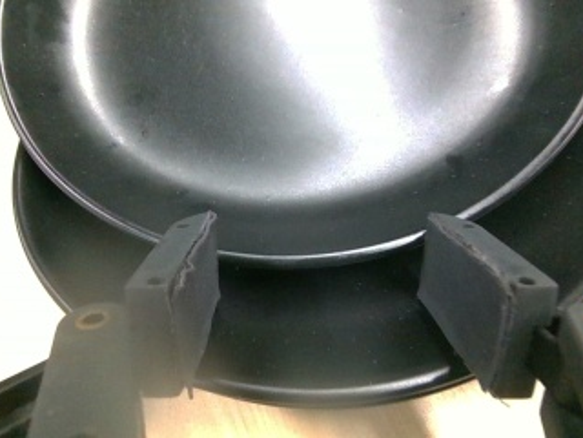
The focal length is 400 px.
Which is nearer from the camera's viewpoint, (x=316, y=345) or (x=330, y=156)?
(x=316, y=345)

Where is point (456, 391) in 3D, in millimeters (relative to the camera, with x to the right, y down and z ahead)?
(49, 52, 119)

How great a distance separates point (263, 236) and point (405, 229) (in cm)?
3.8

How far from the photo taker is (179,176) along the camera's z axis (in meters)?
0.141

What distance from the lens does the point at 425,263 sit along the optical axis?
3.55 inches

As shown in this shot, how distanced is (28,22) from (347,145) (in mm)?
129

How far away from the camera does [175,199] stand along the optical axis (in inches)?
5.19

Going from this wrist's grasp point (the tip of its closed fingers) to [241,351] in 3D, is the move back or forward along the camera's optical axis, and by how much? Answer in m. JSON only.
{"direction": "back", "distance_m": 0.023}

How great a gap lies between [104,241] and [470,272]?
95mm

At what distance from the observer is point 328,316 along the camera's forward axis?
10.5 cm

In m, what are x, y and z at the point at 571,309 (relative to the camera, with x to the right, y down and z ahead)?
(0.044, 0.014, 0.062)

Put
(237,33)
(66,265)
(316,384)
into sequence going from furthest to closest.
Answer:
(237,33) → (66,265) → (316,384)

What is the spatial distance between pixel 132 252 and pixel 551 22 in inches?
5.83

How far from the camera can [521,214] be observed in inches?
4.11

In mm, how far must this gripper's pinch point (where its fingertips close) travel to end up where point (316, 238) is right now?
8

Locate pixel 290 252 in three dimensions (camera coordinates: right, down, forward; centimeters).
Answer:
(0.0, 0.8, 9.9)

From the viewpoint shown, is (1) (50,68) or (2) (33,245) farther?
(1) (50,68)

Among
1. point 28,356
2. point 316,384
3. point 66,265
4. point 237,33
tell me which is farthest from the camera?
point 237,33

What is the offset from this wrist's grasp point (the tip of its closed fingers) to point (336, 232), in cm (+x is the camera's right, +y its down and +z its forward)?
(0.5, -0.3, -0.6)

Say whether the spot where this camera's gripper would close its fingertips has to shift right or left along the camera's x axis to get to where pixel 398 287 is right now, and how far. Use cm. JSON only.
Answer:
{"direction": "right", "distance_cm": 1.9}

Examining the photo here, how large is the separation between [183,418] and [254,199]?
0.236 feet

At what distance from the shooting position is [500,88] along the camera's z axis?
0.420 ft

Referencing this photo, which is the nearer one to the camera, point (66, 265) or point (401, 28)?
point (66, 265)

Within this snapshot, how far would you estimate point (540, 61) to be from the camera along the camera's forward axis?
0.123 meters

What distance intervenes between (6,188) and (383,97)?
0.172m

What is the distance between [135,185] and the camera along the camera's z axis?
13.2 centimetres

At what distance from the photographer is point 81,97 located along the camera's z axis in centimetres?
15.1
